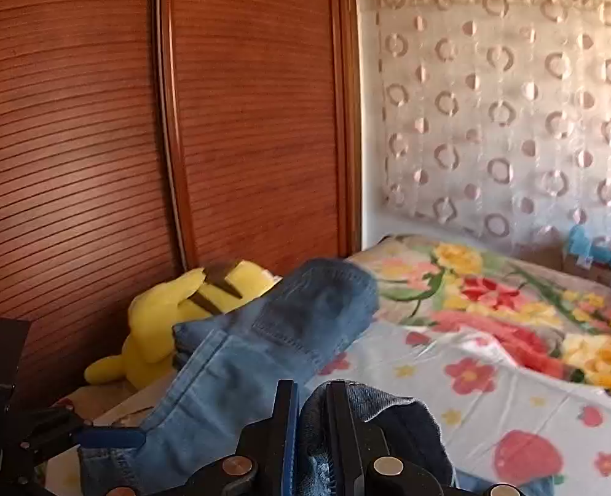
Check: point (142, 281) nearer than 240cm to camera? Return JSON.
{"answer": true}
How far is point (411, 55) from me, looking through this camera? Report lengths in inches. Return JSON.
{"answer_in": 77.8}
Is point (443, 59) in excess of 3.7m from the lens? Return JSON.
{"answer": false}
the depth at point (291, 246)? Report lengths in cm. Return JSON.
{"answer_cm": 135.7}
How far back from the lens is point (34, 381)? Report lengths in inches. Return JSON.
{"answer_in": 29.5}
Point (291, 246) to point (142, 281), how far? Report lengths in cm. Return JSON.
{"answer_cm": 54.8}
